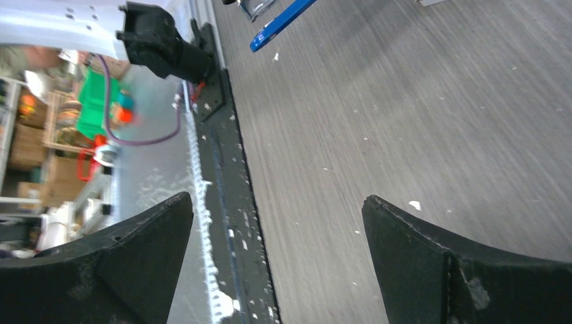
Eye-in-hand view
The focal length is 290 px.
Input: How far back from the lens is the surface at [263, 62]? Give it in metres.
Output: 0.438 m
Input: Depth order question: does the surface at [437, 304] come after the surface at [69, 177] going away from the camera?
Output: No
Input: Is the surface at [417, 205] nearer to the camera than the surface at [177, 66], or the other way round?
Output: The surface at [417, 205]
Input: Estimate how far from the lens the surface at [338, 34] is. Give it in metres.
Output: 0.351 m
Input: From the camera, how far is the surface at [271, 121]? Give it in metres.
Output: 0.403 m
Input: What's the distance between the surface at [271, 121] and the surface at [338, 34]? Give it in metres.
Output: 0.137 m
